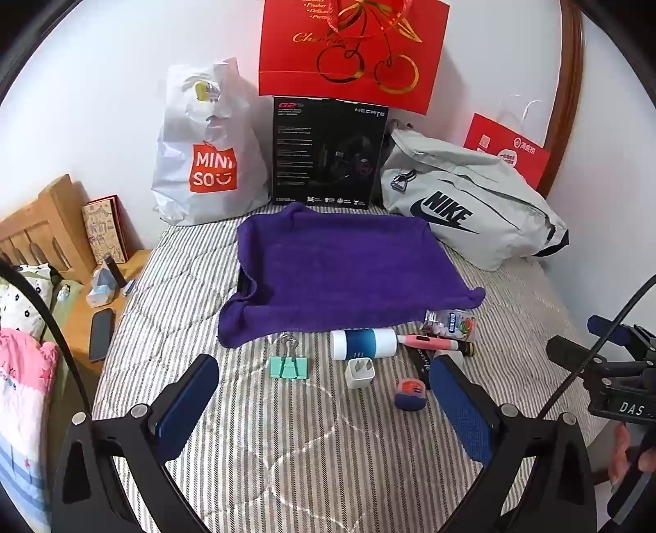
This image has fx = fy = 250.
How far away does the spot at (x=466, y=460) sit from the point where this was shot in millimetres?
Its depth is about 204 mm.
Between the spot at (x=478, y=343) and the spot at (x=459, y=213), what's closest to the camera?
The spot at (x=478, y=343) is the nearer one.
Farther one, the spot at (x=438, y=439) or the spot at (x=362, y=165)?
I think the spot at (x=362, y=165).
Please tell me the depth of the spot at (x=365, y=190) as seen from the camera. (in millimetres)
Depth: 498 mm.
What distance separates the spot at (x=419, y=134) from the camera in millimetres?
Looks like 416 mm.
